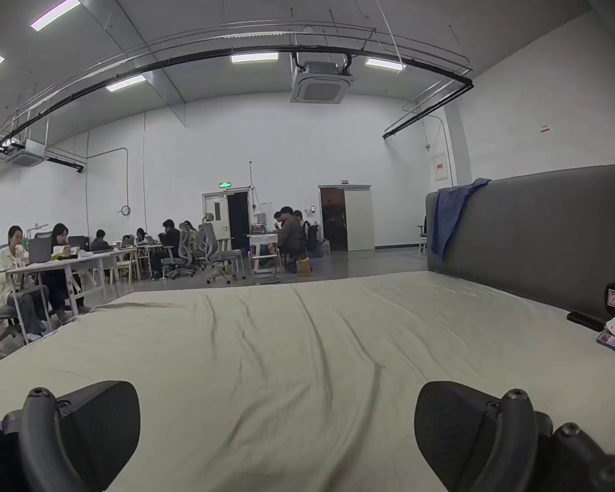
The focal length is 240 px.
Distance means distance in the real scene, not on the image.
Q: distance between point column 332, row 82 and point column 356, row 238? 4865mm
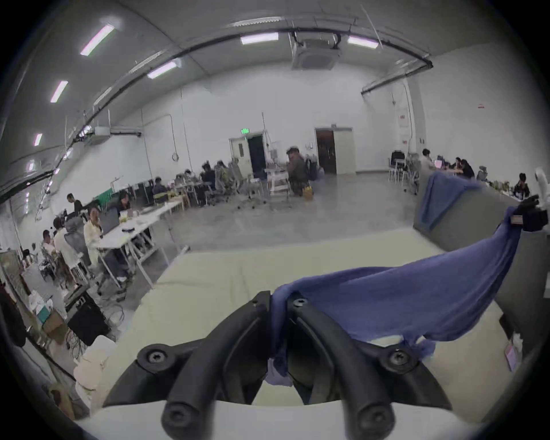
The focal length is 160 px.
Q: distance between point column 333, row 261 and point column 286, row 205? 2793mm
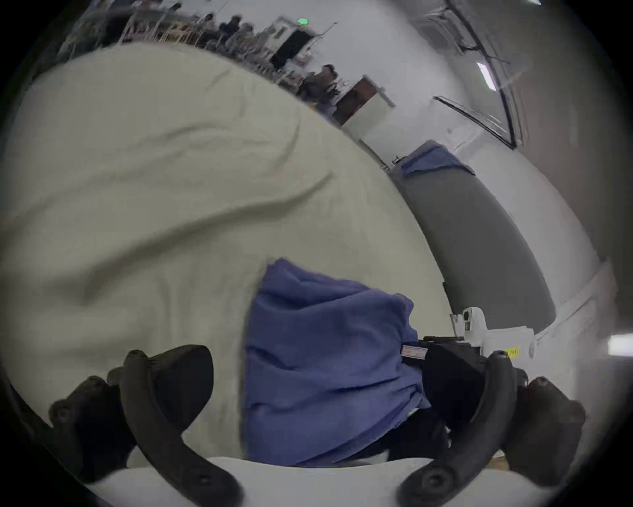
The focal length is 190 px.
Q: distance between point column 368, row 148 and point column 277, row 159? 7911mm
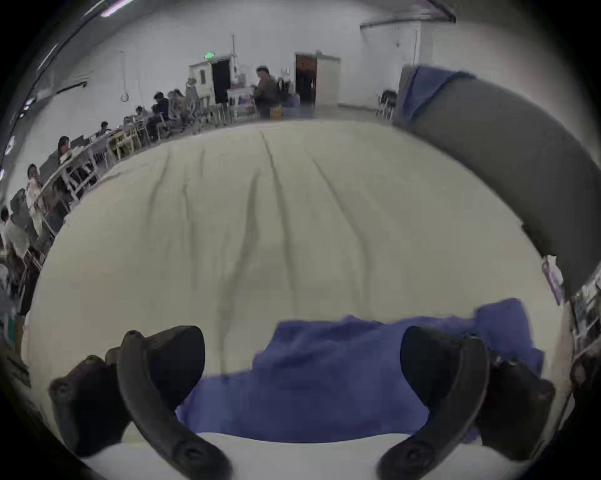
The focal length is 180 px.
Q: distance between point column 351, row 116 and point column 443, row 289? 5320mm
